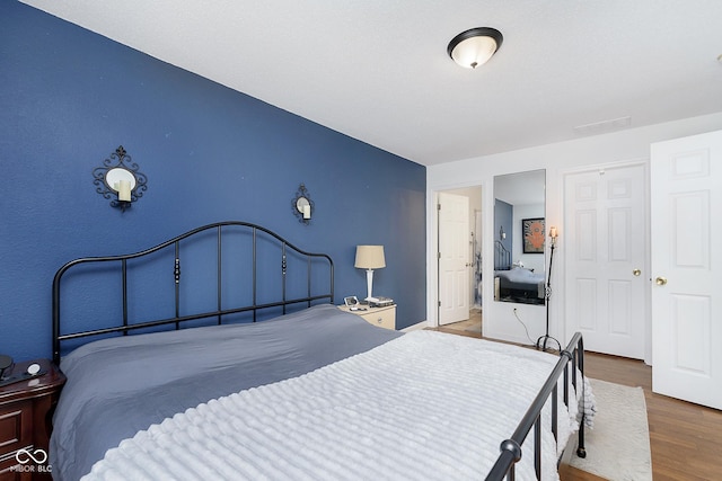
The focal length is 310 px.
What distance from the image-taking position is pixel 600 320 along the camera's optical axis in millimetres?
3562

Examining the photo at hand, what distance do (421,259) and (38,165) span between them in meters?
4.03

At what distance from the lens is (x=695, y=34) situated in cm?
180

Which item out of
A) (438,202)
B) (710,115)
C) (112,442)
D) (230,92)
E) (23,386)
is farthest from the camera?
(438,202)

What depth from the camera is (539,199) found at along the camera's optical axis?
3.89 meters

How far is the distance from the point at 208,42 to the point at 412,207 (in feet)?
10.5

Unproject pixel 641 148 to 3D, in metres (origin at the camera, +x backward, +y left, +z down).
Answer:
(-3.26, -2.91, -0.96)

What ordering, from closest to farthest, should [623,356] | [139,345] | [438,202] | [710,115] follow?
[139,345] < [710,115] < [623,356] < [438,202]

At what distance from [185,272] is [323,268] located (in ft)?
4.28

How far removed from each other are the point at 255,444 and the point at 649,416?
2831 millimetres

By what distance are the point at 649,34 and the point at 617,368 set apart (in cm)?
298

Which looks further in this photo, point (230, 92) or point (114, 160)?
point (230, 92)

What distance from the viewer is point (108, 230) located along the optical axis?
6.02 feet

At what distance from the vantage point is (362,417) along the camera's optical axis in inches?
42.6

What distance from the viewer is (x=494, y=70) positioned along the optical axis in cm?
217

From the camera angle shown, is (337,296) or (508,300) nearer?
(337,296)

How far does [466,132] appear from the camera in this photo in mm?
3359

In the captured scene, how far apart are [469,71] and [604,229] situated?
2.64 m

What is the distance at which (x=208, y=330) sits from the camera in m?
1.88

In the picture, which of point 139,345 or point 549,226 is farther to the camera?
point 549,226

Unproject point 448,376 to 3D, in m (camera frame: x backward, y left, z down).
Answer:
(-1.44, -0.40, 0.63)

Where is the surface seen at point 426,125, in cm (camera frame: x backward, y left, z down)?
(-317, -67, -116)

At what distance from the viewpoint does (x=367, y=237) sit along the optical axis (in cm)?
372
